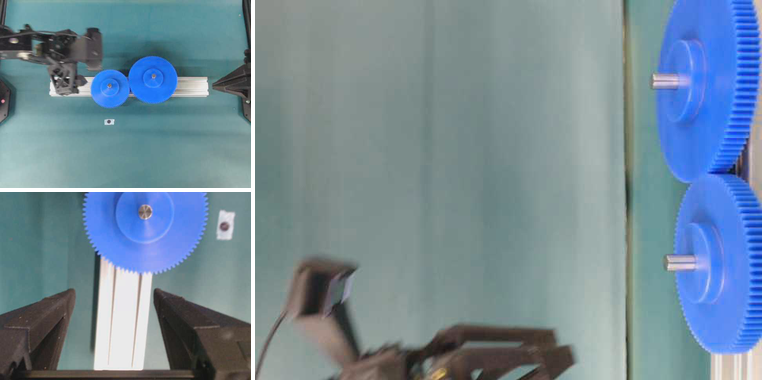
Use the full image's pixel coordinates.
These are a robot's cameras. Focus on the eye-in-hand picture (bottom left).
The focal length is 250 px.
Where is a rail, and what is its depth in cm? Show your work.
Location: (121, 321)
Edges: (97, 314), (148, 317)
Size in pixels = √((148 − 97)² + (317 − 314)²) = 51 px
True size ≈ 6.8 cm
Depth = focal length × true size ÷ size in pixels = 250 × 6.8 ÷ 51 = 33.3 cm
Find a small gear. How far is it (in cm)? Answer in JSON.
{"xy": [117, 246], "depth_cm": 25.4}
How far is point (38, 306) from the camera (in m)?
0.112
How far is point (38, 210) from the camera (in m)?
0.336
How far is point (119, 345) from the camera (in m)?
0.338
